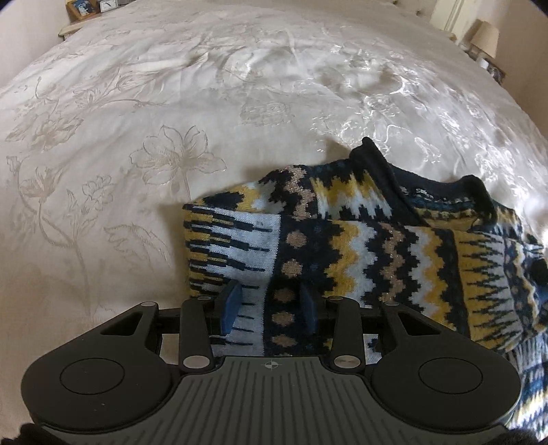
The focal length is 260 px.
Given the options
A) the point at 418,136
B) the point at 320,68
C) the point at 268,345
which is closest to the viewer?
the point at 268,345

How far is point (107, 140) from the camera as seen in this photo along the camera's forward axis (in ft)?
0.600

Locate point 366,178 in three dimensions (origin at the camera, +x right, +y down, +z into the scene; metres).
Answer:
(0.079, -0.042, 0.195)

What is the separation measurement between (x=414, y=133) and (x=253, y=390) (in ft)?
1.067

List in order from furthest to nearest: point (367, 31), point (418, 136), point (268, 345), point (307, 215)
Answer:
point (367, 31) → point (418, 136) → point (307, 215) → point (268, 345)

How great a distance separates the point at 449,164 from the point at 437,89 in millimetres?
305

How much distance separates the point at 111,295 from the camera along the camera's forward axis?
127 millimetres

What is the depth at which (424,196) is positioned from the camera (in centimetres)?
20.6

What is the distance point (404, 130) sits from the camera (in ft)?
0.870

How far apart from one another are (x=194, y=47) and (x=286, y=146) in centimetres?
27.0

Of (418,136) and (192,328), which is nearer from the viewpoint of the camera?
(192,328)

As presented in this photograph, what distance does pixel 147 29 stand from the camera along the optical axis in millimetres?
357

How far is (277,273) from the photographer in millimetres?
143

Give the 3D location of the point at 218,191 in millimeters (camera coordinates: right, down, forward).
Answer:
(-36, -27, 174)

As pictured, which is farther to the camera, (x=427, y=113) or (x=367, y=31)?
(x=367, y=31)

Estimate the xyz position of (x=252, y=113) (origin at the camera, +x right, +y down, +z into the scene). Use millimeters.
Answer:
(-17, -110, 223)

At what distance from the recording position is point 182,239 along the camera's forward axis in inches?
6.03

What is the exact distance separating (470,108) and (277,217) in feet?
1.958

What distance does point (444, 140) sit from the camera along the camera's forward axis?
276mm

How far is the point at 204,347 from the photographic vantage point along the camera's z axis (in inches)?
2.66

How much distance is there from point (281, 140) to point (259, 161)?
0.111 ft

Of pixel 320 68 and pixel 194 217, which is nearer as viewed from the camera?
pixel 194 217

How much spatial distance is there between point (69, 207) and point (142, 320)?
134 millimetres
